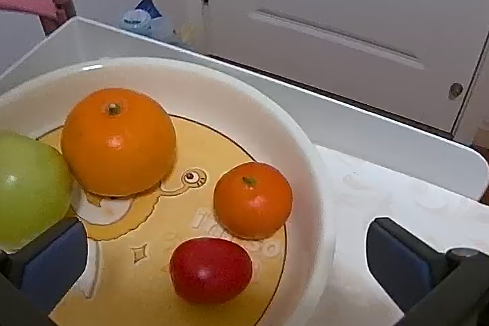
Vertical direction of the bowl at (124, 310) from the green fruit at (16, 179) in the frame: down
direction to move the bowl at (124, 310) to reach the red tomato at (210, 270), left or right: right
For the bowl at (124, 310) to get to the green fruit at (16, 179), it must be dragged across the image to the left.
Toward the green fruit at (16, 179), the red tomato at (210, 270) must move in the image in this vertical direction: up.
